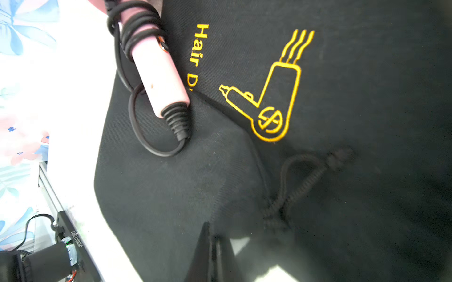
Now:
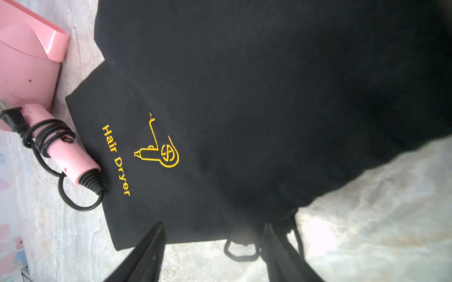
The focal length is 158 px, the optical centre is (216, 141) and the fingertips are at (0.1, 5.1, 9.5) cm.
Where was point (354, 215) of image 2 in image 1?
out of view
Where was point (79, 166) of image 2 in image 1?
[169, 91]
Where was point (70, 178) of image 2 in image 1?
[152, 102]
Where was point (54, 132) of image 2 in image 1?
[148, 25]
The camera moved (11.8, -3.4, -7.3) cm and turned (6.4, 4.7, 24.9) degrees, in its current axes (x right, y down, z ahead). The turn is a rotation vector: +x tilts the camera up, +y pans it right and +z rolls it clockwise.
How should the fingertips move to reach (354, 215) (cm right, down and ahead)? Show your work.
Match in image 1: out of view, so can't triangulate
Depth ≈ 10.9 cm
Right of the camera ≈ 9.6 cm
Down from the camera ≈ 4.8 cm
Offset = (right, down, depth) − fingertips = (9.6, 4.8, 10.9) − (0.1, 5.1, 9.5) = (9.5, -0.3, 1.4) cm
Between the fingers? no
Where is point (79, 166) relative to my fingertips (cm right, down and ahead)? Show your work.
Match in image 1: (169, 91)
Lens distortion: small
Corrected for the turn = (169, 91) rotated by (-6.4, -4.7, -24.9) degrees = (143, 135)
Shift in x = 143 − 79 = 64 px
Pixels from centre = 143 − 216 = -73 px
Depth = (focal length × move right − pixels from centre × move ahead) / shift = (158 × 11.8 − (-73) × (-7.3)) / 64 = (1864.4 − 532.9) / 64 = 1331.5 / 64 = 20.8 cm
Right of the camera ≈ -18.0 cm
Down from the camera ≈ 3.1 cm
Offset = (right, down, depth) − fingertips = (-18.0, 3.1, 20.8) − (0.1, 5.1, 9.5) = (-18.1, -2.0, 11.3) cm
Between the fingers? no
